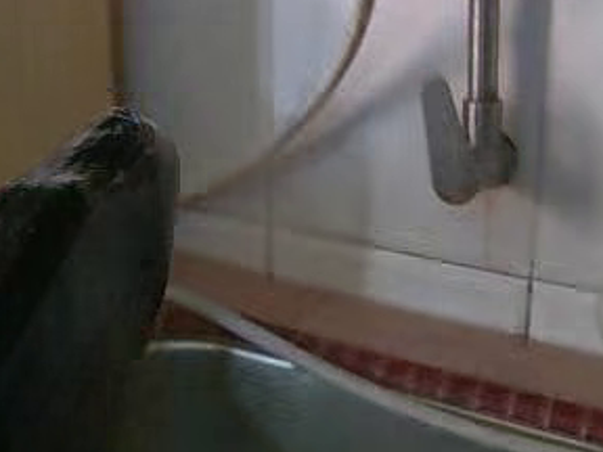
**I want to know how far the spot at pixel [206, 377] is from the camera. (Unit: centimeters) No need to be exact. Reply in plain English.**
The camera depth at the spot at pixel [206, 377] is 53 cm.

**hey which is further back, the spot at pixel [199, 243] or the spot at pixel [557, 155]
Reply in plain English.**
As for the spot at pixel [199, 243] and the spot at pixel [557, 155], the farther away is the spot at pixel [199, 243].

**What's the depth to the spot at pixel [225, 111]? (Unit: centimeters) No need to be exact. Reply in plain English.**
Measured from the camera, the spot at pixel [225, 111] is 60 cm away.

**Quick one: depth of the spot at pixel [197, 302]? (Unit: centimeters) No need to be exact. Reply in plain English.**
From the lens, the spot at pixel [197, 302] is about 55 cm away.

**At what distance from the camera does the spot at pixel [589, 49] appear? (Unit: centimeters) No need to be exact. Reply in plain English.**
The spot at pixel [589, 49] has a depth from the camera of 45 cm.

